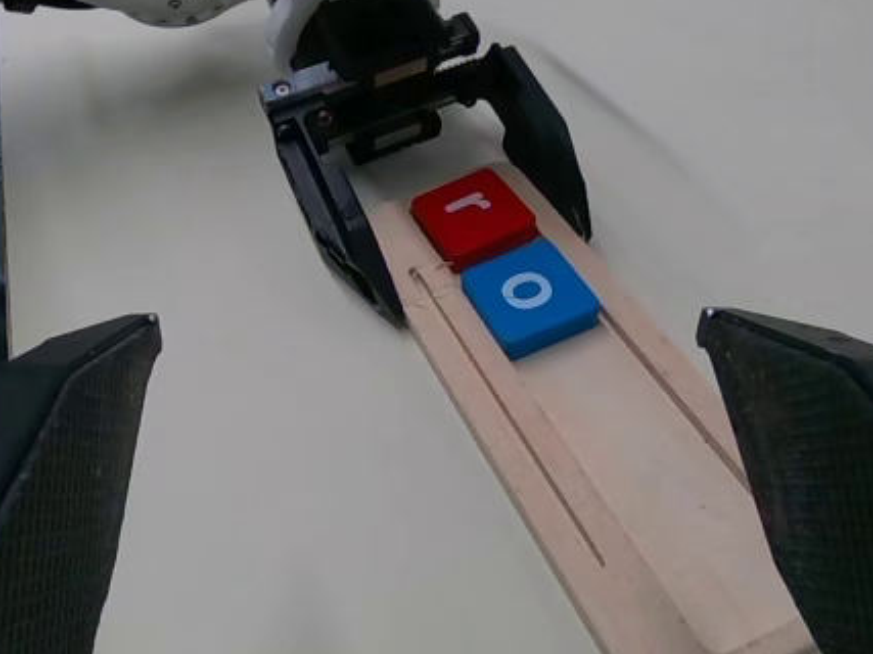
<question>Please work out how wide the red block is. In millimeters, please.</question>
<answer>34 mm.</answer>
